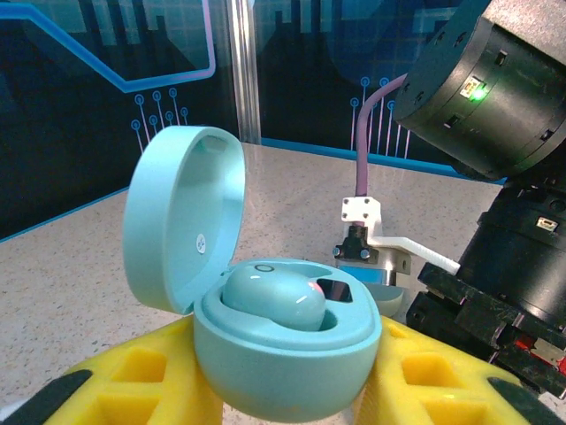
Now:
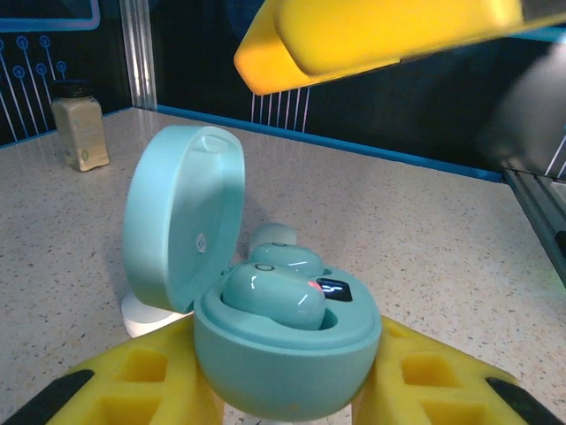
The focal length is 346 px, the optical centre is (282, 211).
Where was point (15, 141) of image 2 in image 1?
hidden
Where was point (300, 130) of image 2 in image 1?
[402, 156]
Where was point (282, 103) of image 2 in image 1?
[383, 130]
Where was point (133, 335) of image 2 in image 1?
hidden
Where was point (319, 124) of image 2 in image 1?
[423, 150]
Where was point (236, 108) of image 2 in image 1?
[336, 137]
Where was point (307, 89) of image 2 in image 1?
[409, 115]
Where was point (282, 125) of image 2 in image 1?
[383, 151]
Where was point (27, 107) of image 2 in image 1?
hidden
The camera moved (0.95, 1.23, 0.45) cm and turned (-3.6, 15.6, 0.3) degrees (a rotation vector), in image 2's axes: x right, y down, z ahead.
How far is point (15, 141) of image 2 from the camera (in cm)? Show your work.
In image 1: hidden, so can't triangulate
Estimated depth ≈ 53.3 cm
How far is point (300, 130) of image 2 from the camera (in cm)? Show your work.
In image 1: (402, 156)
Lens distortion: small
With the camera's turn undone = (402, 156) rotated by (3.6, -15.6, -0.3) degrees = (304, 137)
Disparity in y = 137 - 130 = 7 px, too small to triangulate
Estimated depth ≈ 68.3 cm
